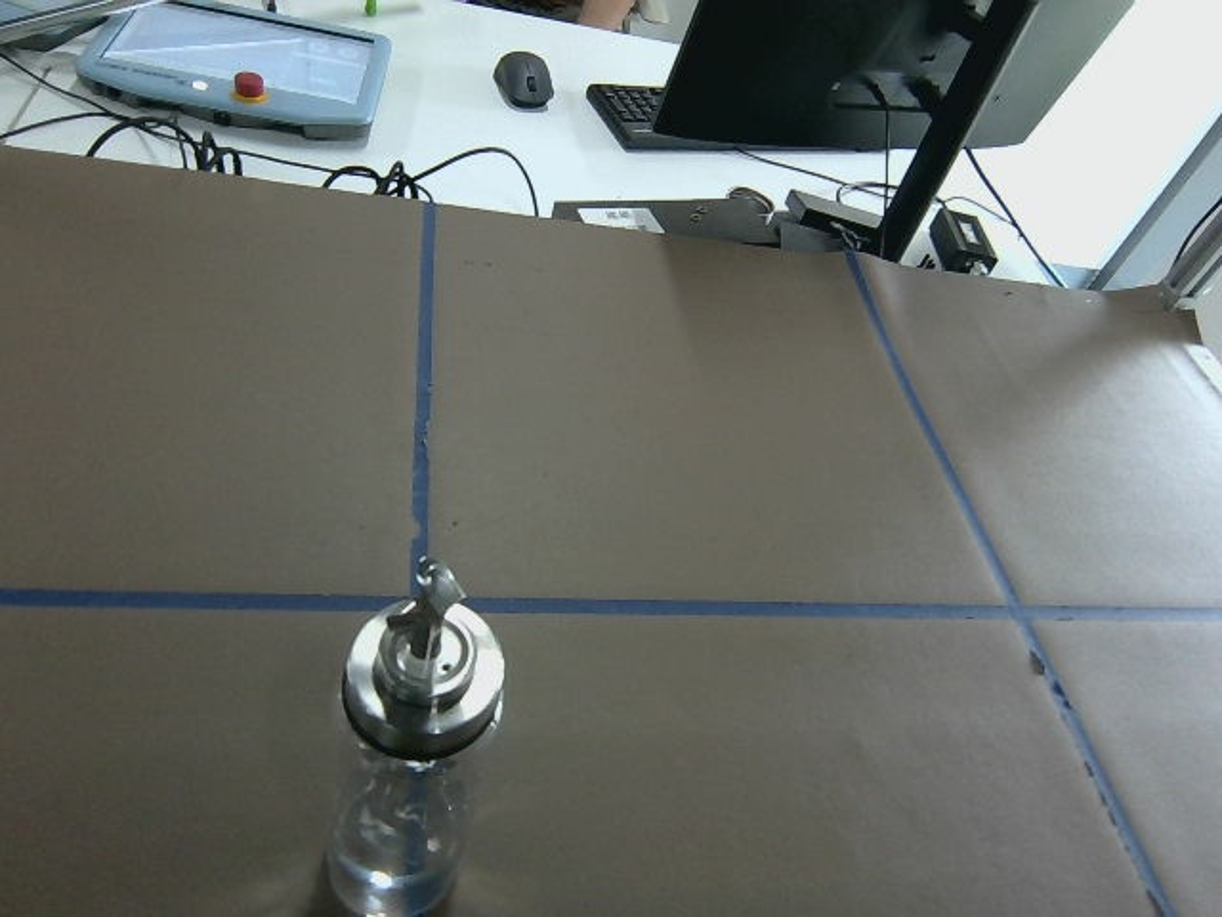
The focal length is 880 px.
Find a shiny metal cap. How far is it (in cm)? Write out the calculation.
Location: (426, 663)
Endpoints: (368, 742), (478, 615)
Apparent span = √((478 − 368)² + (742 − 615)²) = 168 px
Real span ≈ 5.3 cm
Depth = focal length × real span / apparent span = 880 × 5.3 / 168 = 27.8 cm
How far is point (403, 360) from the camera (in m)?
0.621
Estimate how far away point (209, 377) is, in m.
0.566
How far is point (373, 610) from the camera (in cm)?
48.5
